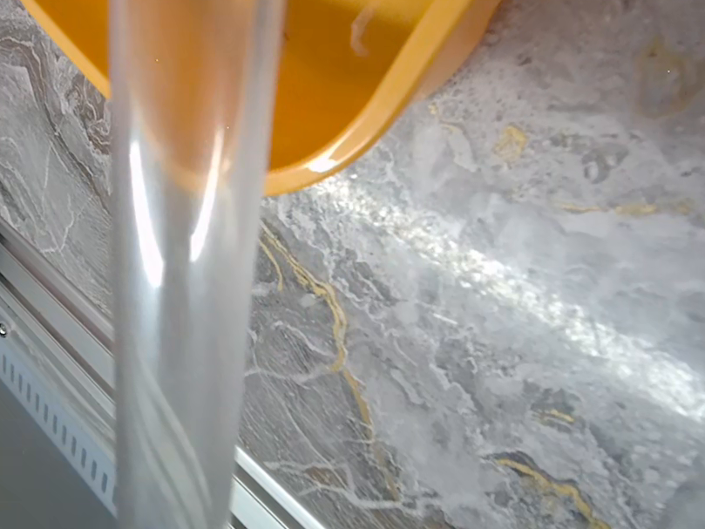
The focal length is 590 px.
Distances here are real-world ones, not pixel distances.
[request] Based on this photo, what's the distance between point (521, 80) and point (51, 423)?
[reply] roughly 13.5 in
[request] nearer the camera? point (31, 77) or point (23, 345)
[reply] Pretty sure it's point (31, 77).
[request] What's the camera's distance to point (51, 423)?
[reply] It's roughly 14.4 in from the lens.
